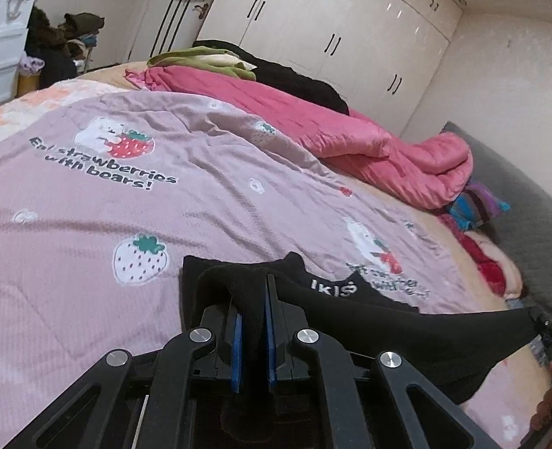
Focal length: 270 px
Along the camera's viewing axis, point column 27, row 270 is 0.17 m out.
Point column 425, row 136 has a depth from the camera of 2.39 m.
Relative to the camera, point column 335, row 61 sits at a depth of 2.22 m.
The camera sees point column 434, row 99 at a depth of 2.29 m.
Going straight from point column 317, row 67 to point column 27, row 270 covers 2.68 m.
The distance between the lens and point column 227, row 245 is 0.34 m.
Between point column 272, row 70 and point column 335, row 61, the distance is 1.67 m.
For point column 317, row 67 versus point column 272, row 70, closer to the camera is point column 272, row 70.
